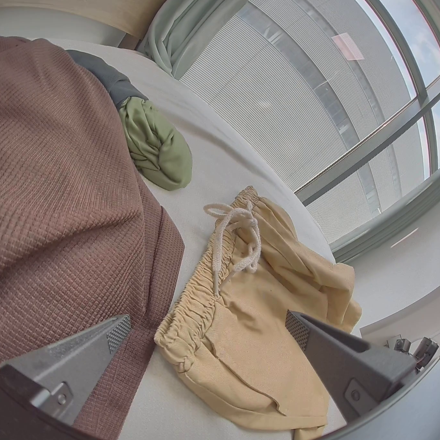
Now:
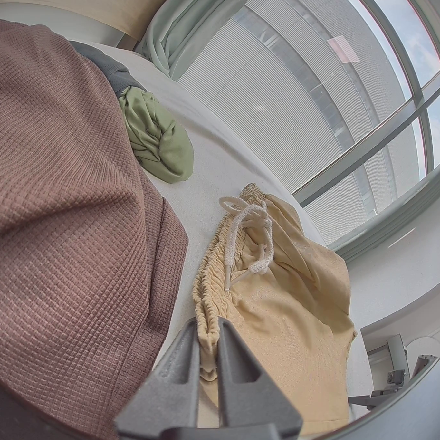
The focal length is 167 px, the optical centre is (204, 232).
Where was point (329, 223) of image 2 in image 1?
[333, 222]
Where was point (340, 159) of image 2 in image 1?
[344, 157]
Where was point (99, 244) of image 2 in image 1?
[103, 256]
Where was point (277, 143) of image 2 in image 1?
[280, 141]
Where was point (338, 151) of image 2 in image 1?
[343, 148]
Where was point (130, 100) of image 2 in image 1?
[130, 112]
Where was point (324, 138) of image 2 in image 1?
[328, 135]
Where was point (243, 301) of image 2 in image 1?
[235, 302]
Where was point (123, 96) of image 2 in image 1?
[123, 107]
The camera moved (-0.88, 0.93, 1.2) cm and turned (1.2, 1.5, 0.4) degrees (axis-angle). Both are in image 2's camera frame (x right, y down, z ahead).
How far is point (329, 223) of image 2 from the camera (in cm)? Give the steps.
Match in image 1: (333, 222)
Lens distortion: too large to triangulate
Depth by eye: about 140.5 cm
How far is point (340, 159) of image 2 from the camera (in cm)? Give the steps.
Match in image 1: (344, 157)
Lens distortion: too large to triangulate
Depth by eye: about 105.7 cm
